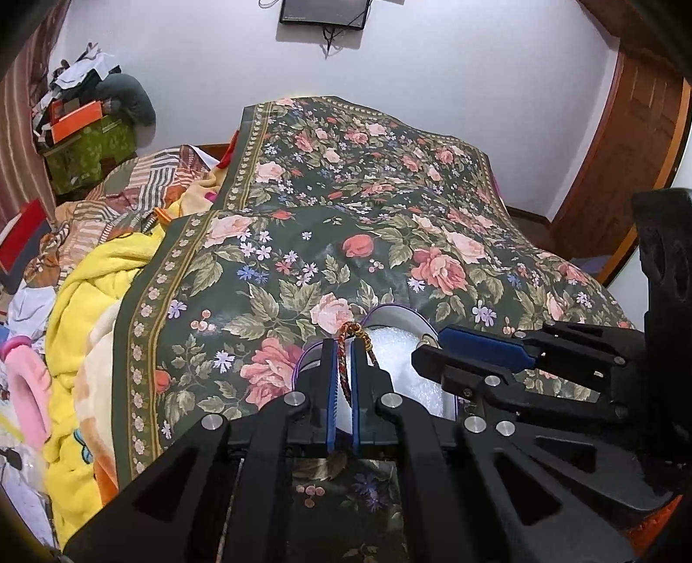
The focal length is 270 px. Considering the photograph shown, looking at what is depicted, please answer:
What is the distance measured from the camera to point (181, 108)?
3.332 ft

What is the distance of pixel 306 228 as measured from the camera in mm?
254

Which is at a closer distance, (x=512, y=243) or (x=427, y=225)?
(x=427, y=225)

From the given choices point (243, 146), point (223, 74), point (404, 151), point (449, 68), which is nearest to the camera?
point (243, 146)

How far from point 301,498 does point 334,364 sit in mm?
89

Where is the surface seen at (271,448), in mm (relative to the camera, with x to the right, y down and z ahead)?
(-19, 43, 57)

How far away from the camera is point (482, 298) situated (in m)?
0.22

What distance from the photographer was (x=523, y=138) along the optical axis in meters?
1.34

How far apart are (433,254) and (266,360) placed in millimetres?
176

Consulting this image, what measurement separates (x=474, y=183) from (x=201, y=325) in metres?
0.76

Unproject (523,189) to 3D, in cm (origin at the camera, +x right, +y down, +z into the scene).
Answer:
(138.4, -71.4, 167.3)

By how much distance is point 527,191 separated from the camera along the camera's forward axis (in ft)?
5.53

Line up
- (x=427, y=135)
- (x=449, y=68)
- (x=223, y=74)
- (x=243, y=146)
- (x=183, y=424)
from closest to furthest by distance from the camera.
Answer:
(x=183, y=424) < (x=243, y=146) < (x=427, y=135) < (x=223, y=74) < (x=449, y=68)

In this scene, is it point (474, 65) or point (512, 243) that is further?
point (474, 65)

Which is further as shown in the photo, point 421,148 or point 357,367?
point 421,148

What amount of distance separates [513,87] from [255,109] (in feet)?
5.19

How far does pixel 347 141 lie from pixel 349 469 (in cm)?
64.1

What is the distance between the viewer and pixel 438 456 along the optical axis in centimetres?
5.4

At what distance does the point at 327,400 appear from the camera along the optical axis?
79 mm

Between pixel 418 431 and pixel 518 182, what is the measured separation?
2.16m

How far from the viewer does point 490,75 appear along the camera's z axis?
1035 millimetres

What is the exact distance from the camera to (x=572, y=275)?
0.28 meters

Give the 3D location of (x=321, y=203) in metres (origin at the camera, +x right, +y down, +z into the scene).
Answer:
(-0.042, -0.134, 0.444)
